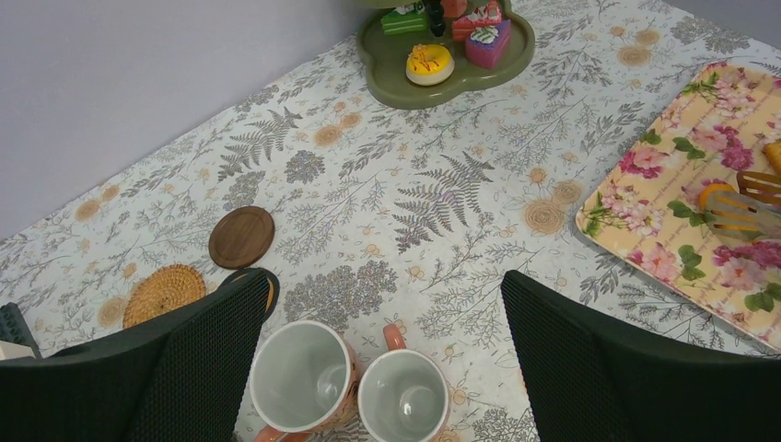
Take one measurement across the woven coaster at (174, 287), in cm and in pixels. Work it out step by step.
Real span ≈ 9.8 cm
Endpoints: (127, 305), (200, 275)
Apparent span = √((200 - 127)² + (305 - 275)²) = 79 px
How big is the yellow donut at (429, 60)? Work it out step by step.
Real span ≈ 6.6 cm
Endpoints: (406, 64), (453, 64)
Apparent span = 453 - 406 = 47 px
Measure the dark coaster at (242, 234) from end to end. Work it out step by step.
Real span ≈ 8.9 cm
Endpoints: (216, 263), (267, 211)
Apparent span = √((267 - 216)² + (263 - 211)²) = 73 px
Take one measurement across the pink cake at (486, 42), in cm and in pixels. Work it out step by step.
Real span ≈ 5.7 cm
Endpoints: (476, 64), (495, 25)
Apparent span = √((495 - 476)² + (64 - 25)²) = 43 px
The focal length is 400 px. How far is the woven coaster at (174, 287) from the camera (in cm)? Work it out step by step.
Distance = focal length · real span / apparent span = 400 · 9.8 / 79 = 49.6 cm
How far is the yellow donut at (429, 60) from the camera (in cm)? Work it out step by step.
Distance = focal length · real span / apparent span = 400 · 6.6 / 47 = 56.2 cm
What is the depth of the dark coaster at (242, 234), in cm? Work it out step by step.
Distance = focal length · real span / apparent span = 400 · 8.9 / 73 = 48.8 cm
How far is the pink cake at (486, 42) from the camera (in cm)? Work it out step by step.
Distance = focal length · real span / apparent span = 400 · 5.7 / 43 = 53.0 cm
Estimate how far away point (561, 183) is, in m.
0.449
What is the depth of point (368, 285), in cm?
43.6
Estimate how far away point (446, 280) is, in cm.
42.0
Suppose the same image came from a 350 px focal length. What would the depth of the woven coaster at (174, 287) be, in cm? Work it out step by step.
Distance = focal length · real span / apparent span = 350 · 9.8 / 79 = 43.4 cm
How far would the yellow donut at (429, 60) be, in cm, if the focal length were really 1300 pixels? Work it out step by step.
Distance = focal length · real span / apparent span = 1300 · 6.6 / 47 = 182.6 cm
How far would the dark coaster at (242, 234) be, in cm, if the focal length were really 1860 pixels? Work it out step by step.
Distance = focal length · real span / apparent span = 1860 · 8.9 / 73 = 226.8 cm
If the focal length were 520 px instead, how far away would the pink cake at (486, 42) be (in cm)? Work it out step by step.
Distance = focal length · real span / apparent span = 520 · 5.7 / 43 = 68.9 cm
